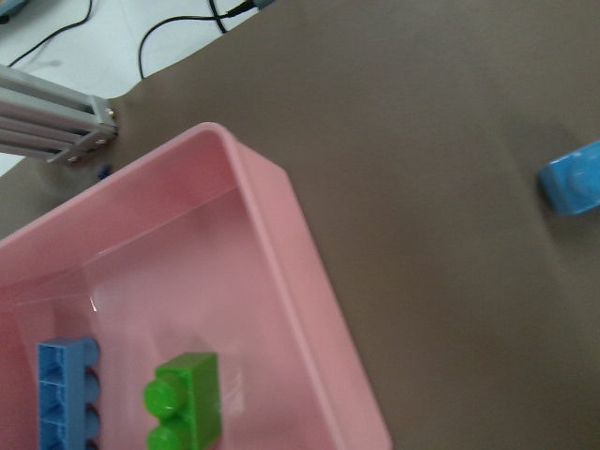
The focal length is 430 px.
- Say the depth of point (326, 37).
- 31.4 cm
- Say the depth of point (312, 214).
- 31.6 cm
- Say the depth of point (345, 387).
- 24.8 cm
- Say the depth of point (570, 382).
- 26.3 cm
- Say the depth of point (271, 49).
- 32.8 cm
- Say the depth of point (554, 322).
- 26.6 cm
